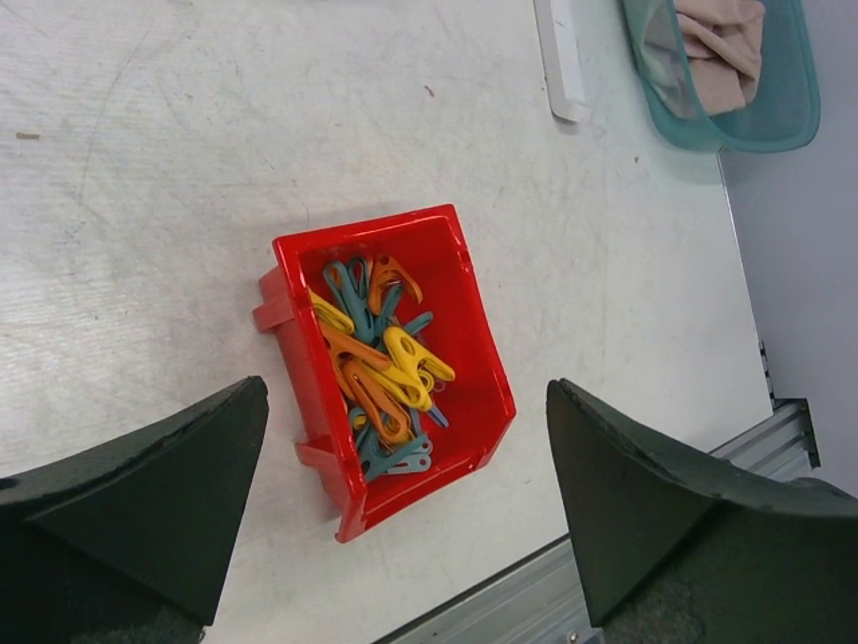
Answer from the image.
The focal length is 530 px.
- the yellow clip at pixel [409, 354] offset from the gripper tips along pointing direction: 4.7 inches
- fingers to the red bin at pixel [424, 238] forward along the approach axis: 7.0 inches
